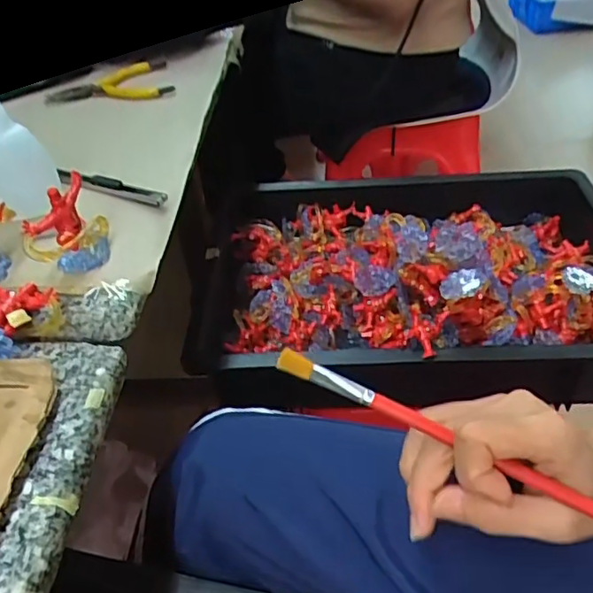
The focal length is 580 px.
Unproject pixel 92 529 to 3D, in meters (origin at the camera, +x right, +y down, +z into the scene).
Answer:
(-0.362, 0.414, 1.022)

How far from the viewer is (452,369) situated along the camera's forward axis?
1.659 feet

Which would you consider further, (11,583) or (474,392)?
(474,392)

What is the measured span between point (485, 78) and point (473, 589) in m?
1.387

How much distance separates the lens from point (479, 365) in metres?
0.503

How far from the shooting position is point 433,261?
55.1 centimetres

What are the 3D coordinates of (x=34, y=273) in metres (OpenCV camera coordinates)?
(-0.164, -0.015, 0.361)

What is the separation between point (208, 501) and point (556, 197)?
2.007ft

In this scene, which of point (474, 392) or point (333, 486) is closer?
point (333, 486)

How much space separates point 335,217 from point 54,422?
20.26 inches

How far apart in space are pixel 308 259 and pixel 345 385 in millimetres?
416

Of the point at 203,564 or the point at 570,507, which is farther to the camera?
the point at 203,564

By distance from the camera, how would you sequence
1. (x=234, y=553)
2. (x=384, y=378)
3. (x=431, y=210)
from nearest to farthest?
(x=234, y=553) < (x=384, y=378) < (x=431, y=210)

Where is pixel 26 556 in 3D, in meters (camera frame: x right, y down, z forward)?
(-0.110, 0.106, 0.236)

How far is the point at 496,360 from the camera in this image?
0.500 meters

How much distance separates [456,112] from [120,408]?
32.60 inches

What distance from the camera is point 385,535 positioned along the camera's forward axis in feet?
1.056

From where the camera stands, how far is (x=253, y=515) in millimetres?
339

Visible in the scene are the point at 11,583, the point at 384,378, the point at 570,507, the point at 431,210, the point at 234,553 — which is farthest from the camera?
the point at 431,210

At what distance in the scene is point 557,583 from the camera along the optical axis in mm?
313

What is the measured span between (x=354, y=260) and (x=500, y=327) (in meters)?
0.162

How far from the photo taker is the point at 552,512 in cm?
27.2

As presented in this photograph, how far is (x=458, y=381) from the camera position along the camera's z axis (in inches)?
20.31
